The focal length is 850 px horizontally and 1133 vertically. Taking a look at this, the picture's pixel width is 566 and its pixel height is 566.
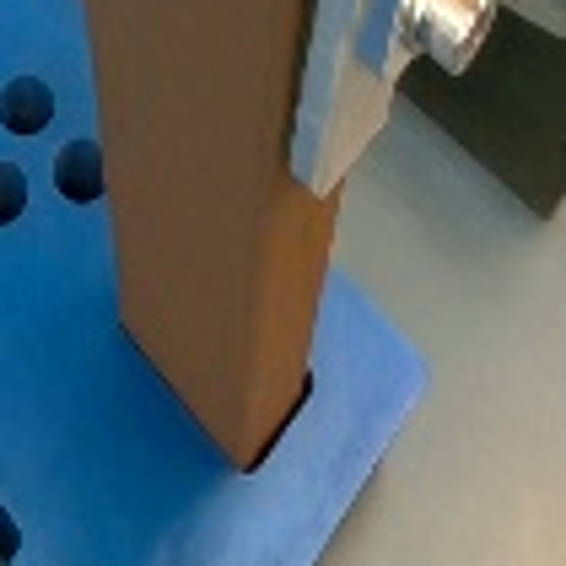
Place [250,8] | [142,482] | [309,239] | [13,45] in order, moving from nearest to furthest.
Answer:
[250,8]
[309,239]
[142,482]
[13,45]

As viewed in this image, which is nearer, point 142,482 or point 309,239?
point 309,239

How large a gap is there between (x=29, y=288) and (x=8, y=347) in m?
0.015

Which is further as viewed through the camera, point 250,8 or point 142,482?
point 142,482

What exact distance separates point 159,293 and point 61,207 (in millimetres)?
62

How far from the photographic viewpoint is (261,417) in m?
0.208

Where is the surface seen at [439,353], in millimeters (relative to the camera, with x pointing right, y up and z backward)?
(53, -18, -307)

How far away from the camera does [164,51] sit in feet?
0.456

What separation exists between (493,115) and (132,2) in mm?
214

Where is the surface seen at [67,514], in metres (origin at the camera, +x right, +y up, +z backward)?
(-0.054, -0.043, -0.209)

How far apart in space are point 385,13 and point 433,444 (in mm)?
196

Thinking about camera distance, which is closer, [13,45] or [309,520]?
[309,520]

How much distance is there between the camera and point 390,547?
0.906 feet

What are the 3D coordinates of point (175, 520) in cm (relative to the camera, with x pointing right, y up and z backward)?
(-2.7, -4.4, -21.4)

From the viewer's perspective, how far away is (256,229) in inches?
5.86

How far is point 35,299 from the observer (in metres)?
0.229

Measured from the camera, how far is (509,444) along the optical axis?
299 millimetres

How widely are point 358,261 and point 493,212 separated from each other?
0.058 meters

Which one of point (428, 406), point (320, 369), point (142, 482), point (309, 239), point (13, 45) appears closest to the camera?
point (309, 239)

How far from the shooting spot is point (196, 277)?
17.7cm

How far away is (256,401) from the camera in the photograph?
19.8cm

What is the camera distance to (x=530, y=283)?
0.326 metres
